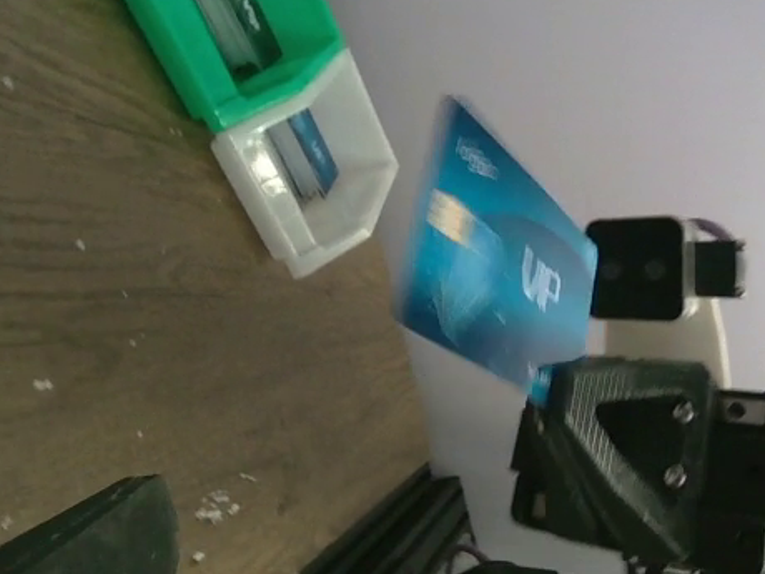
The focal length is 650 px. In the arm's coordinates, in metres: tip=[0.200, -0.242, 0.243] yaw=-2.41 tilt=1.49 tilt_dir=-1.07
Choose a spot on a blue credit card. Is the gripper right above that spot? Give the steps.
Blue credit card: at (501, 267)
Spot straight below the gripper: left of the picture
Offset right in the picture ≈ 0.010 m
Offset up in the picture ≈ 0.069 m
Picture right, in the arm's axes = (cos(yaw), sin(yaw)) = (cos(-2.41), sin(-2.41)) = (-0.744, -0.668)
Picture up, in the arm's axes = (-sin(yaw), cos(yaw)) = (0.668, -0.744)
Move = offset right * picture right + offset up * picture up = 0.010 * (-0.744, -0.668) + 0.069 * (0.668, -0.744) = (0.039, -0.058) m
Target = tip + move = (0.200, -0.242) + (0.039, -0.058) = (0.239, -0.300) m
Length of the move = sqrt(0.039^2 + (-0.058)^2) = 0.070 m
Lined up (within 0.02 m)? 0.070 >= 0.02, so no
